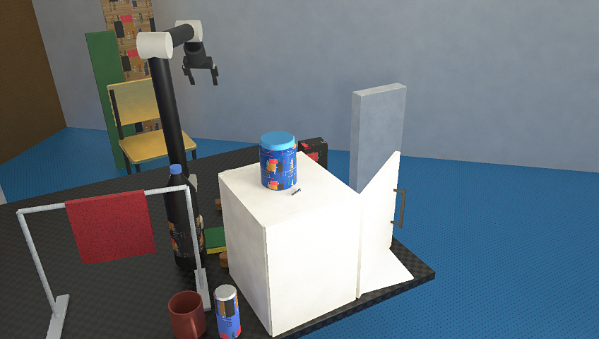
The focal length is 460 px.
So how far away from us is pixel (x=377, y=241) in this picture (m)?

1.25 meters.

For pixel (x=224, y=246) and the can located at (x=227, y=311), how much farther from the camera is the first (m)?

Around 0.34 meters deeper.

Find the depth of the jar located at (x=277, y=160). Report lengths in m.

Somewhere near 1.04 meters.

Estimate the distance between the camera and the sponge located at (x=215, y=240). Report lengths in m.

About 1.40 meters.

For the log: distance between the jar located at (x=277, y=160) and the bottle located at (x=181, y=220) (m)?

My estimate is 0.38 meters.

